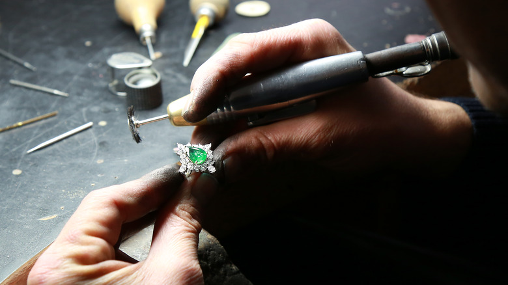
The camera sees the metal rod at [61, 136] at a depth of 14.5 in.
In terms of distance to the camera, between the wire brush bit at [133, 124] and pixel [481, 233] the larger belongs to pixel [481, 233].
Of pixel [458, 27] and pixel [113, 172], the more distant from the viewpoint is pixel [113, 172].
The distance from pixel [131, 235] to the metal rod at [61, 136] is 3.7 in.
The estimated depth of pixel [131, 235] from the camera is 12.3 in.
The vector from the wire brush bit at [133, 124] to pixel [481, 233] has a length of 9.2 in.
